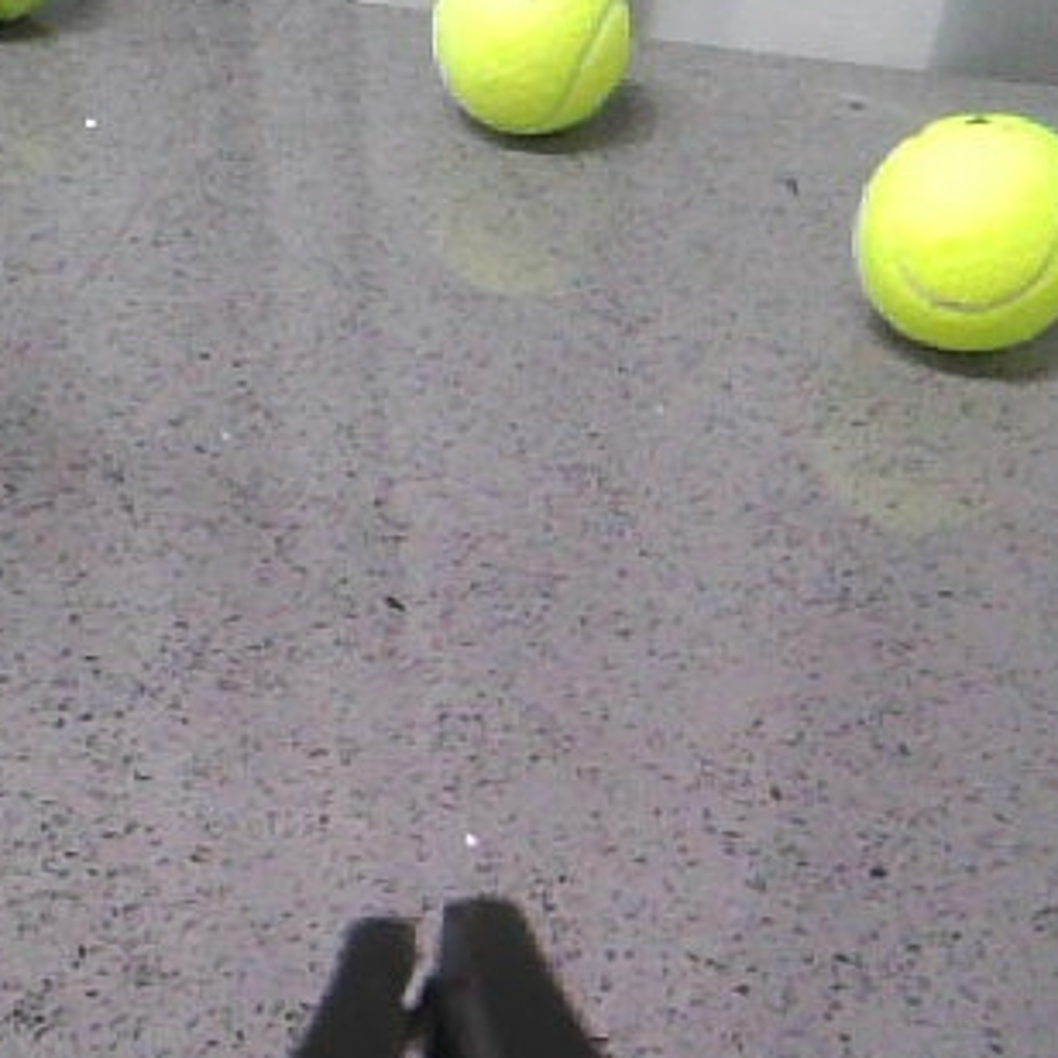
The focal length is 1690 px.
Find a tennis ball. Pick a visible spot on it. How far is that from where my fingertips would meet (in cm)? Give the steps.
Where the fingertips would meet: pixel (475, 1039), depth ~ 11.7 cm
Tennis ball: pixel (530, 5), depth ~ 56.0 cm
Ahead = object depth - fingertip depth = 56.0 - 11.7 = 44.3 cm
Right of the fingertips ~ 3.0 cm
Down from the fingertips ~ -22.0 cm
Straight-line distance = sqrt(ahead**2 + right**2 + down**2) = sqrt(44.3**2 + 3.0**2 + (-22.0)**2) = 49.6 cm
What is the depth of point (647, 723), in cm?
37.3
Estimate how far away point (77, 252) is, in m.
0.520
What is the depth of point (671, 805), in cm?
35.4
